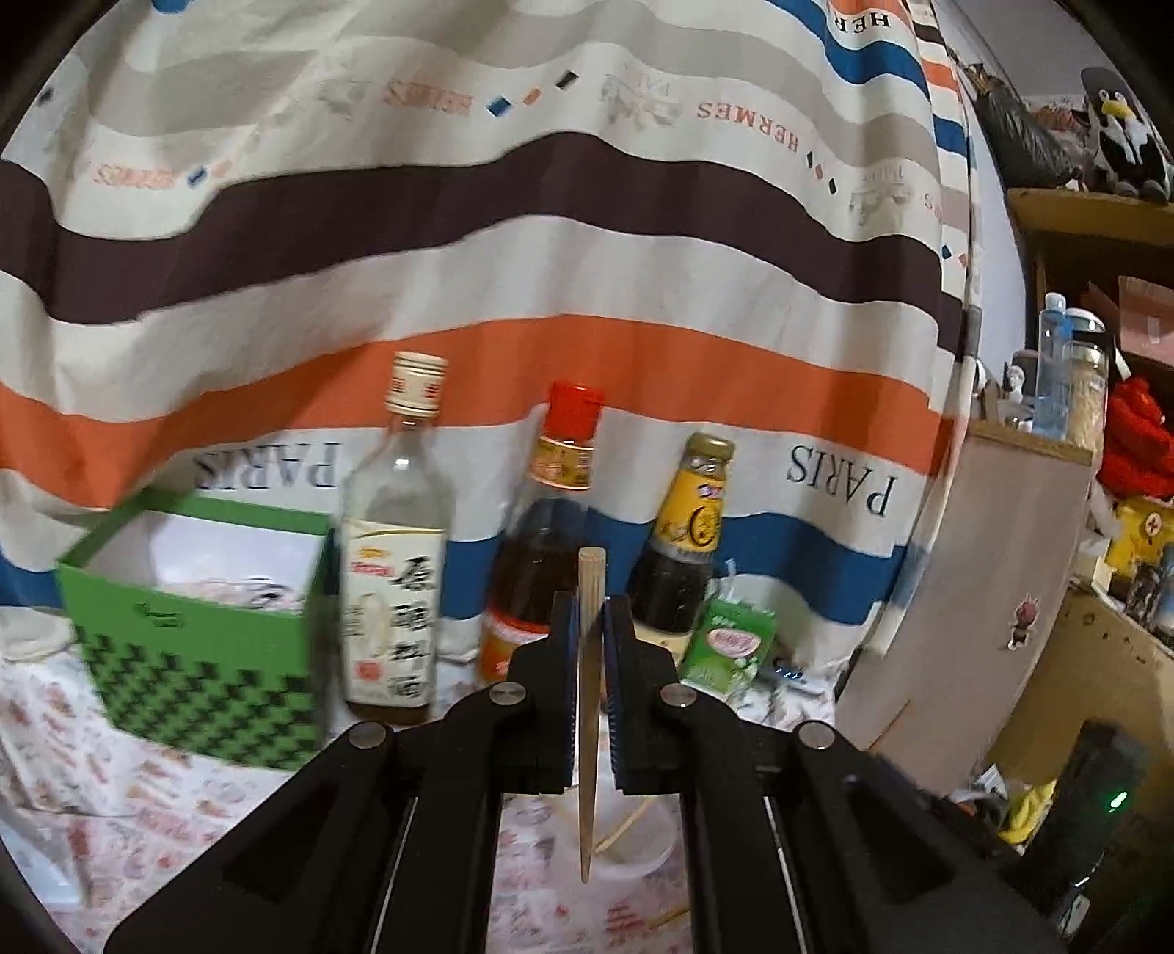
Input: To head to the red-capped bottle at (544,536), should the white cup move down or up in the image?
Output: up
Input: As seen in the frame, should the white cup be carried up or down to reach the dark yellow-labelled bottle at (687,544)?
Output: up
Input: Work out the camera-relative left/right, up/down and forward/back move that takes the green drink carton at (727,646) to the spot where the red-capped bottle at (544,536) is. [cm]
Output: 15.2 left, 10.8 up, 7.9 back
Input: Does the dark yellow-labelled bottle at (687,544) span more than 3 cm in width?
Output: yes
